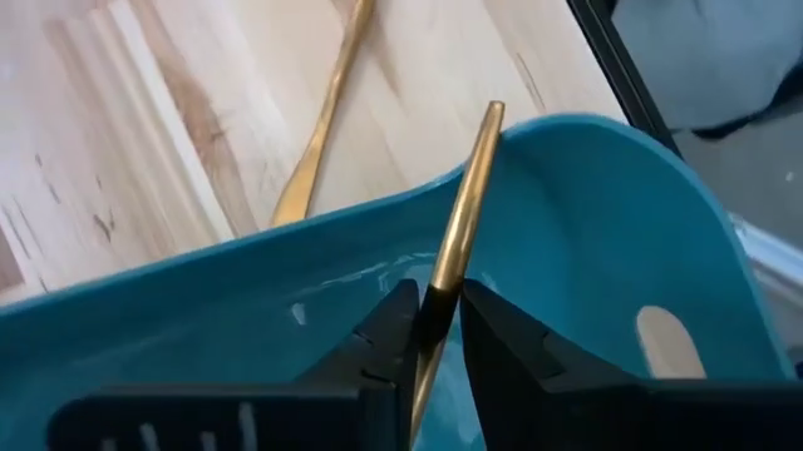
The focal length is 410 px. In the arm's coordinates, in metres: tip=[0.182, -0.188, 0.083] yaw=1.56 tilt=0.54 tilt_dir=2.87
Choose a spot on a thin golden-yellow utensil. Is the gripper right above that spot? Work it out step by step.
Thin golden-yellow utensil: pixel (291, 211)
Spot straight below the gripper: (441, 299)
Gap right in the image ≈ -0.052 m
Gap up in the image ≈ 0.044 m
Image right, in the arm's axes = (cos(yaw), sin(yaw)) = (cos(1.56), sin(1.56)) = (0.011, 1.000)
Image up, in the arm's axes = (-sin(yaw), cos(yaw)) = (-1.000, 0.011)
Move = gap right · image right + gap up · image up = -0.052 · (0.011, 1.000) + 0.044 · (-1.000, 0.011) = (-0.045, -0.052) m
Target = tip + move = (0.182, -0.188) + (-0.045, -0.052) = (0.137, -0.240) m
Length of the move = √((-0.045)² + (-0.052)²) = 0.069 m
Lined up (within 0.02 m)? 0.069 ≥ 0.02, so no
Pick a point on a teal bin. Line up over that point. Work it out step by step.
Teal bin: pixel (606, 239)
Spot straight below the gripper: (441, 299)
Gap right in the image ≈ 0.092 m
Gap up in the image ≈ 0.027 m
Image right, in the arm's axes = (cos(yaw), sin(yaw)) = (cos(1.56), sin(1.56)) = (0.011, 1.000)
Image up, in the arm's axes = (-sin(yaw), cos(yaw)) = (-1.000, 0.011)
Move = gap right · image right + gap up · image up = 0.092 · (0.011, 1.000) + 0.027 · (-1.000, 0.011) = (-0.026, 0.092) m
Target = tip + move = (0.182, -0.188) + (-0.026, 0.092) = (0.156, -0.096) m
Length of the move = √((-0.026)² + 0.092²) = 0.096 m
Lined up before the move (within 0.02 m)? 0.096 ≥ 0.02, so no
